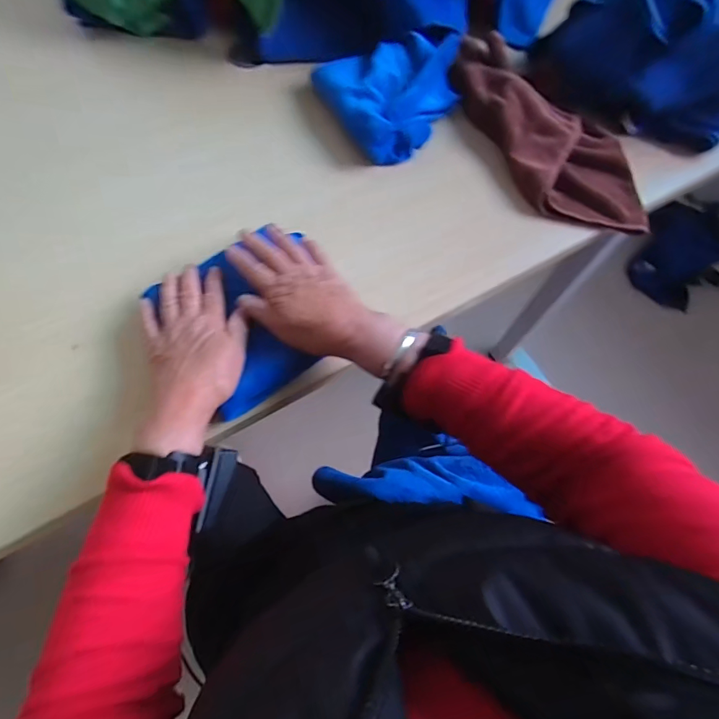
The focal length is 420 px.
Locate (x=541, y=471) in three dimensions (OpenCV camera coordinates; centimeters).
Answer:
(13.0, 8.0, 29.9)

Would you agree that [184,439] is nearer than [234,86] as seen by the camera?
Yes

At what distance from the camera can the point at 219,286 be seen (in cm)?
42.9

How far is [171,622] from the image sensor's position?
286mm

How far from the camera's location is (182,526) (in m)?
0.313

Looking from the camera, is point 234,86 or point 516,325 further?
point 516,325

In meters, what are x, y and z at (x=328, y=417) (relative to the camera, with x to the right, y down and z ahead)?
(-0.057, 0.105, 0.760)

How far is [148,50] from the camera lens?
2.249ft

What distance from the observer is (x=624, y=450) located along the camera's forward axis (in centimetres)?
26.1

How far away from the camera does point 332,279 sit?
0.404 meters

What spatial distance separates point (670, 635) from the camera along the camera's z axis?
15.2 cm

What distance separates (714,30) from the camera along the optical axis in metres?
0.514

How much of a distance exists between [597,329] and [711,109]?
81.0cm

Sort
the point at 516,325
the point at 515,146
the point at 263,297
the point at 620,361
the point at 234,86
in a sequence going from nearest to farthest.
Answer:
the point at 263,297
the point at 515,146
the point at 234,86
the point at 516,325
the point at 620,361

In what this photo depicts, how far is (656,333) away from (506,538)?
1493mm

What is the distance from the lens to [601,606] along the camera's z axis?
0.546ft

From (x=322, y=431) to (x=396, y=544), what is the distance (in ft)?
1.624

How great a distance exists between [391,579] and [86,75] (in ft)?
2.804

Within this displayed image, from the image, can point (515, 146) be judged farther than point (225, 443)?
No

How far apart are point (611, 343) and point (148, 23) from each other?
1.352 metres

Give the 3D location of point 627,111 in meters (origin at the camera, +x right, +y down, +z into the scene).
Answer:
(0.374, -0.346, 0.583)

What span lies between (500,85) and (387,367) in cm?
47.2

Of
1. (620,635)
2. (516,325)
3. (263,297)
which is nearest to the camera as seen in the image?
(620,635)
